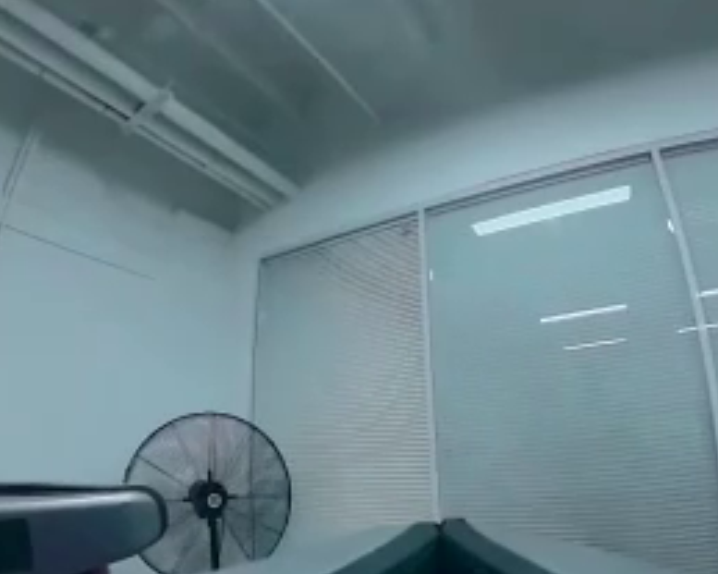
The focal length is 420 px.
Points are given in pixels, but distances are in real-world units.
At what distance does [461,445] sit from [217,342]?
58.50 inches

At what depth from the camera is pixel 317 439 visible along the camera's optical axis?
76.30 inches

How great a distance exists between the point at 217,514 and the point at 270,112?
7.858 feet

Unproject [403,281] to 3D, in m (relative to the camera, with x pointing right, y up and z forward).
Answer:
(0.199, 0.027, 1.906)

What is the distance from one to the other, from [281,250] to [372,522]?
1504 millimetres

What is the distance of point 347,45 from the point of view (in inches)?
93.77

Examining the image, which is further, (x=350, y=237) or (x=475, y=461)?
(x=350, y=237)

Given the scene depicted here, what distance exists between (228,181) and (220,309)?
72.1 centimetres

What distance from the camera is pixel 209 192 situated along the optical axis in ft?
8.629

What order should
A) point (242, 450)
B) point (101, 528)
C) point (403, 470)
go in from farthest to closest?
point (242, 450) > point (403, 470) > point (101, 528)

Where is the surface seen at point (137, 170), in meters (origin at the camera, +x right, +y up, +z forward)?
(-1.227, 0.643, 2.234)

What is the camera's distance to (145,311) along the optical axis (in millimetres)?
2073

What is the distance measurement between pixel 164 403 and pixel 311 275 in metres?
0.981

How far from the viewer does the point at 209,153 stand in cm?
211.8

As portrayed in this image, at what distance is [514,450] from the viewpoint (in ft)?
4.663

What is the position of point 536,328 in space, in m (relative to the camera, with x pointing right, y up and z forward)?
(0.676, -0.155, 1.506)

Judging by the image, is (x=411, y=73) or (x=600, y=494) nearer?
(x=600, y=494)

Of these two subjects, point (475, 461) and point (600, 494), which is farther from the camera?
point (475, 461)

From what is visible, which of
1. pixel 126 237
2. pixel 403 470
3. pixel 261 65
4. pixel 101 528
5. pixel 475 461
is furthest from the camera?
pixel 261 65

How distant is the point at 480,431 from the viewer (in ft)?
4.969

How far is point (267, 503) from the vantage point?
1.891 m

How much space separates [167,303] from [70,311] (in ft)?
1.689

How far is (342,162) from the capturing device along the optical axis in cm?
235.7
